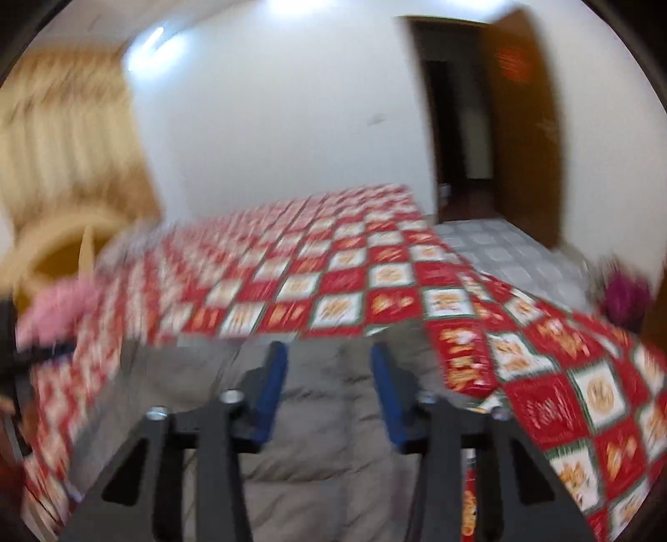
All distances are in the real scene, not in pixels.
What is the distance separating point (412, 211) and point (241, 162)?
68.10 inches

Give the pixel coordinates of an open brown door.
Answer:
[521, 125]

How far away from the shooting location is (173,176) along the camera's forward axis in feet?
6.607

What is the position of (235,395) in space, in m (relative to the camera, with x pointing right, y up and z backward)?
(-0.031, -0.037, -0.078)

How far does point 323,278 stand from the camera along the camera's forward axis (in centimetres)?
53.5

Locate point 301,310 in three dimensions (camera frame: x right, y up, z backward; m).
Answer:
(-0.044, -0.044, -0.456)

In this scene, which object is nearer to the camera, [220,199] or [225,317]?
[225,317]

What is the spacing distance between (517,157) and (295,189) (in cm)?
194.2

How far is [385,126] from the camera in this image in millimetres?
1679

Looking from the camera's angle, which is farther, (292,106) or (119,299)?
(292,106)

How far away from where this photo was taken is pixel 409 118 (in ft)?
5.294

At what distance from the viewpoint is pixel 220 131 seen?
1805 mm

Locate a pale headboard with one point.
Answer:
(54, 246)

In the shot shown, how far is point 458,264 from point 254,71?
2.162m

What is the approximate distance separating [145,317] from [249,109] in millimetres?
1913

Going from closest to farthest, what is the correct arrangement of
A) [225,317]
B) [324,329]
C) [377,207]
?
1. [324,329]
2. [225,317]
3. [377,207]

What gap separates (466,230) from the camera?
1.904 metres

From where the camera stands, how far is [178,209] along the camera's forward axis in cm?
211.7

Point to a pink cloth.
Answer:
(58,313)

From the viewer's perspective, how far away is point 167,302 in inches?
23.96
